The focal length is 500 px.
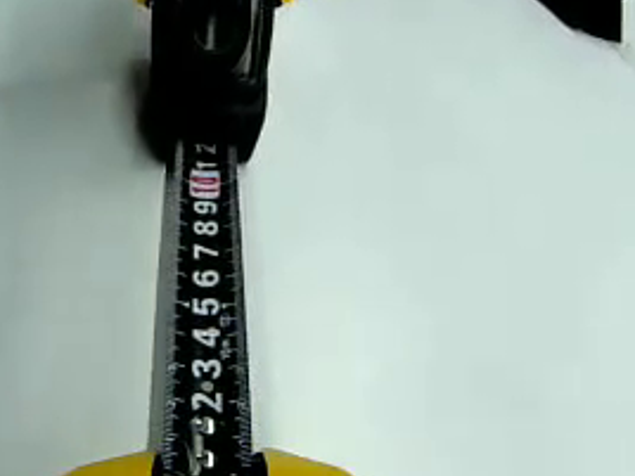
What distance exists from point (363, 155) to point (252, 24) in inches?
3.08

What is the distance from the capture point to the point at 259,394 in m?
0.145

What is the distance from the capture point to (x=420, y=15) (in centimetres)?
32.4

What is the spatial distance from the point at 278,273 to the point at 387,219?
2.04 inches

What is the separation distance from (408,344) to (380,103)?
0.428ft

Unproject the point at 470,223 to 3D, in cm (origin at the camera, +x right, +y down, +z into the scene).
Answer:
(6.5, -0.5, 20.5)

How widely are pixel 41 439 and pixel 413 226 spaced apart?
0.153 m

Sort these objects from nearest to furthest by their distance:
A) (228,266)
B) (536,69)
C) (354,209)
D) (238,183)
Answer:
(228,266)
(238,183)
(354,209)
(536,69)

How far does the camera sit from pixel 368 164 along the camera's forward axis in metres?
0.216

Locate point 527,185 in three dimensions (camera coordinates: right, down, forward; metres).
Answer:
(0.103, -0.023, 0.228)

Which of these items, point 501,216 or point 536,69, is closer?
point 501,216

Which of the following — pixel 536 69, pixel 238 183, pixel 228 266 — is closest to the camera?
pixel 228 266

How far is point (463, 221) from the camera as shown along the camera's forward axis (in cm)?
20.5

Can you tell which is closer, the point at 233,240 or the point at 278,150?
the point at 233,240

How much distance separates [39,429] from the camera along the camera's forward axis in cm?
12.2

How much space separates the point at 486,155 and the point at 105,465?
0.697 ft

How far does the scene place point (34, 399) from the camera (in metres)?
0.127

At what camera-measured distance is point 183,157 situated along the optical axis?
0.577 feet

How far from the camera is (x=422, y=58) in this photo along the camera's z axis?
28.3 cm

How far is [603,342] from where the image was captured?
0.593ft

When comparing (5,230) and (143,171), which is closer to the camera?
(5,230)

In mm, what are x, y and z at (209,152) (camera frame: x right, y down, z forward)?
(-40, -32, 181)

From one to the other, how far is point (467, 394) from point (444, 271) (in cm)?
4.9
